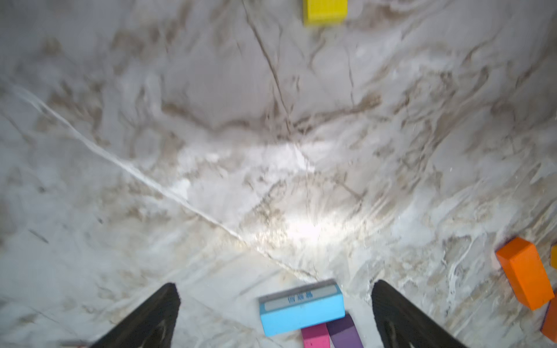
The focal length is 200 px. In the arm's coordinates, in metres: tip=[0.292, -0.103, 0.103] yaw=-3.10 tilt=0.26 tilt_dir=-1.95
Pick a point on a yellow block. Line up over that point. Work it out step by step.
Yellow block: pixel (322, 11)
Where the gripper would land: (264, 213)
Error right in the image ≈ 0.042 m
Error up in the image ≈ 0.146 m
Image right, in the arm's axes = (cos(yaw), sin(yaw)) = (cos(-3.10), sin(-3.10)) = (-0.999, -0.042)
Image up, in the arm's axes = (-sin(yaw), cos(yaw)) = (0.042, -0.999)
Move = error right · image right + error up · image up = 0.042 · (-0.999, -0.042) + 0.146 · (0.042, -0.999) = (-0.036, -0.148) m
Target = tip + move = (0.292, -0.103) + (-0.036, -0.148) = (0.256, -0.251) m
Distance to move = √((-0.036)² + (-0.148)²) = 0.152 m
Lined up already (within 0.02 m)? 0.152 ≥ 0.02, so no
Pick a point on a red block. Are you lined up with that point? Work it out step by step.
Red block: pixel (314, 334)
Where the gripper would land: (264, 213)
Error right in the image ≈ 0.052 m
Error up in the image ≈ -0.128 m
Image right, in the arm's axes = (cos(yaw), sin(yaw)) = (cos(-3.10), sin(-3.10)) = (-0.999, -0.042)
Image up, in the arm's axes = (-sin(yaw), cos(yaw)) = (0.042, -0.999)
Move = error right · image right + error up · image up = 0.052 · (-0.999, -0.042) + (-0.128) · (0.042, -0.999) = (-0.057, 0.126) m
Target = tip + move = (0.292, -0.103) + (-0.057, 0.126) = (0.235, 0.023) m
Distance to move = √((-0.057)² + 0.126²) = 0.138 m
Lined up (within 0.02 m)? 0.138 ≥ 0.02, so no
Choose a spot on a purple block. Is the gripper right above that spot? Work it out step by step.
Purple block: pixel (343, 332)
Where the gripper would land: (264, 213)
Error right in the image ≈ 0.083 m
Error up in the image ≈ -0.128 m
Image right, in the arm's axes = (cos(yaw), sin(yaw)) = (cos(-3.10), sin(-3.10)) = (-0.999, -0.042)
Image up, in the arm's axes = (-sin(yaw), cos(yaw)) = (0.042, -0.999)
Move = error right · image right + error up · image up = 0.083 · (-0.999, -0.042) + (-0.128) · (0.042, -0.999) = (-0.088, 0.124) m
Target = tip + move = (0.292, -0.103) + (-0.088, 0.124) = (0.204, 0.021) m
Distance to move = √((-0.088)² + 0.124²) = 0.152 m
Lined up (within 0.02 m)? 0.152 ≥ 0.02, so no
